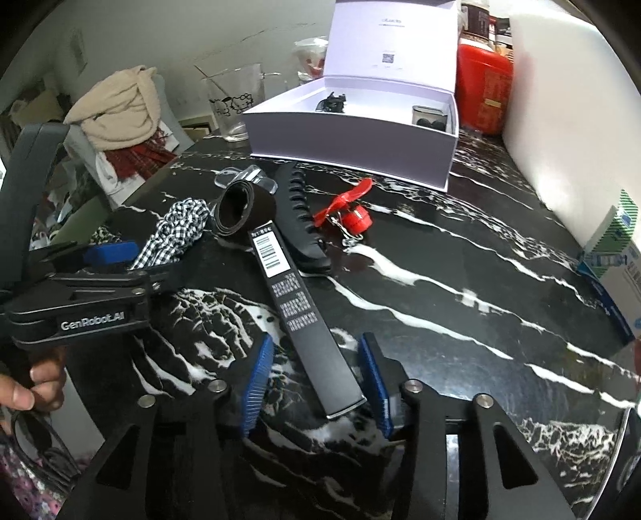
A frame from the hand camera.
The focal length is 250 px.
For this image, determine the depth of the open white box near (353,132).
approximately 0.198 m
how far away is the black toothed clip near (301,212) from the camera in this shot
approximately 0.173 m
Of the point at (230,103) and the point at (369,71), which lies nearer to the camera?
the point at (230,103)
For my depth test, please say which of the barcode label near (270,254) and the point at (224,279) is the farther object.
the point at (224,279)
